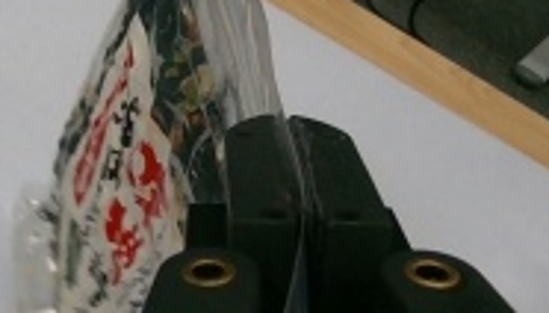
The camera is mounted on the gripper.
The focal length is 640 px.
ok so the spot at pixel x=506, y=175 and the spot at pixel x=302, y=10, which one is further away from the camera in this shot
Answer: The spot at pixel x=302, y=10 is more distant.
The spot at pixel x=438, y=308 — depth?
Answer: Around 0.068 m.
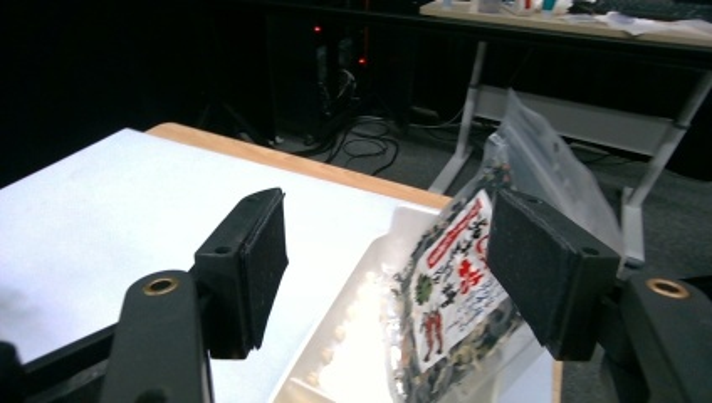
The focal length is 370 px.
ok so the spot at pixel x=193, y=146 and the spot at pixel x=501, y=373, which one is further away from the camera in this shot
Answer: The spot at pixel x=193, y=146 is more distant.
The spot at pixel x=247, y=316 — depth?
Answer: Around 0.074 m.
